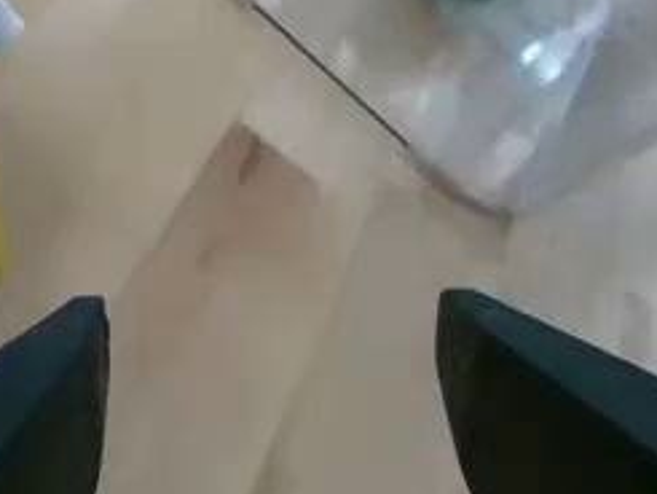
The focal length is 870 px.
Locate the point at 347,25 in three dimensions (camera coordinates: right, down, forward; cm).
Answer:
(0.5, -7.0, 27.6)

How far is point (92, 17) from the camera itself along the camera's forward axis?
0.210m

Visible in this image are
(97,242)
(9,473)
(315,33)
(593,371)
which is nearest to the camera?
(9,473)

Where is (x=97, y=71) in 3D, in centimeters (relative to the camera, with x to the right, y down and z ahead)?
(-5.6, -4.2, 20.2)

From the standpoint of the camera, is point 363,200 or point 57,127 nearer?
point 57,127

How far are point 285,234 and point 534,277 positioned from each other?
8.8 cm

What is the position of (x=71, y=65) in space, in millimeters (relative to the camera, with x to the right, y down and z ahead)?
(-61, -43, 198)

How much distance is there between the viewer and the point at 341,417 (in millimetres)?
193

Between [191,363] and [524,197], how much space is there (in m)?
0.144

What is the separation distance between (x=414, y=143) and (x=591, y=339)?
75mm

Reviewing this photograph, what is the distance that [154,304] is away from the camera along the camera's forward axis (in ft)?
0.584

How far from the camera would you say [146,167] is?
0.196 m

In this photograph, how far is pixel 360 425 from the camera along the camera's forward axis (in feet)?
0.641

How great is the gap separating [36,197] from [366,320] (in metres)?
0.084

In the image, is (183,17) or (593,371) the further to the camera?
(183,17)

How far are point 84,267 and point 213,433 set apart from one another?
4.2 cm

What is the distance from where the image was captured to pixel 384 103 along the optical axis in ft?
0.870

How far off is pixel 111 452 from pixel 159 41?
11.2 cm

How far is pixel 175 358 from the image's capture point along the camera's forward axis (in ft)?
0.572

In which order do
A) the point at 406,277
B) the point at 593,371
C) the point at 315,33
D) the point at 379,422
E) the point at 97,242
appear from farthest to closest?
the point at 315,33, the point at 406,277, the point at 379,422, the point at 97,242, the point at 593,371

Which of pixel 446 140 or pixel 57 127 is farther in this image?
pixel 446 140

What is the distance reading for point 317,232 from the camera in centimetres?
21.9

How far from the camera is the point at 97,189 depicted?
184 millimetres
